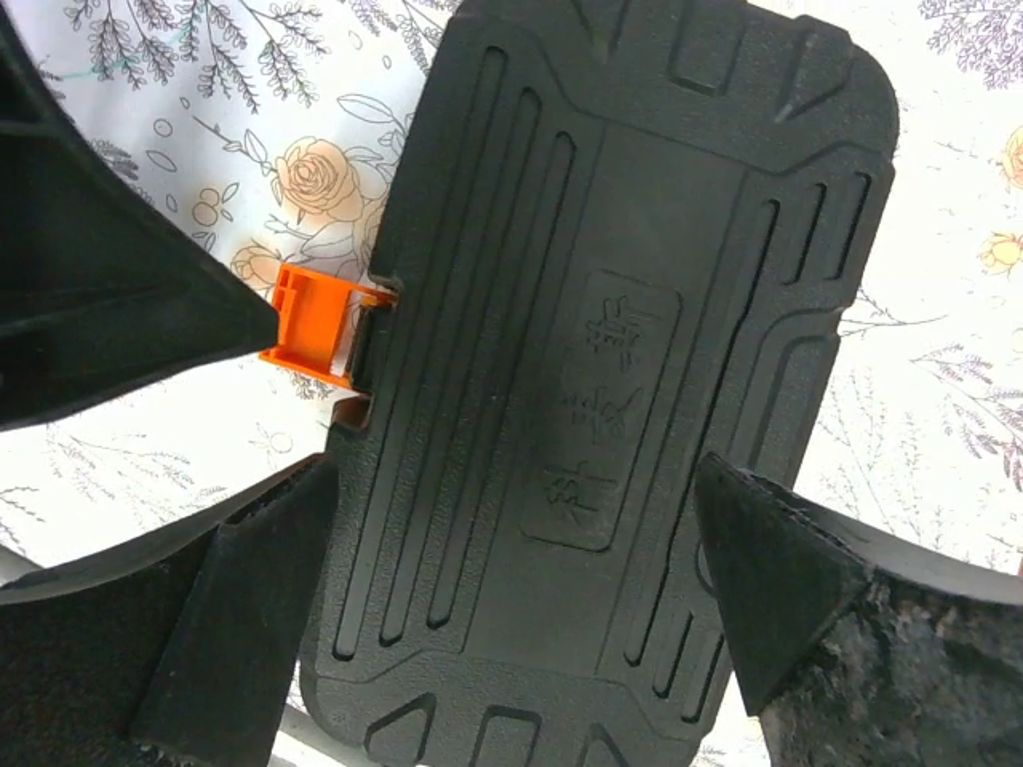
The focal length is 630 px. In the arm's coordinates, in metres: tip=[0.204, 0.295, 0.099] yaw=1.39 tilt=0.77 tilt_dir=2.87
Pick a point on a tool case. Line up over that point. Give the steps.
Tool case: pixel (633, 214)
Spot straight below the gripper: (507, 445)
Error right in the image ≈ 0.035 m
Error up in the image ≈ 0.063 m
Image right, in the arm's axes = (cos(yaw), sin(yaw)) = (cos(1.39), sin(1.39)) = (0.180, 0.984)
Image up, in the arm's axes = (-sin(yaw), cos(yaw)) = (-0.984, 0.180)
Move = error right × image right + error up × image up = 0.035 × (0.180, 0.984) + 0.063 × (-0.984, 0.180) = (-0.056, 0.046) m
Target = tip + move = (0.204, 0.295) + (-0.056, 0.046) = (0.148, 0.341) m
Length of the move = √((-0.056)² + 0.046²) = 0.072 m
Already lined up (within 0.02 m)? 0.072 ≥ 0.02, so no
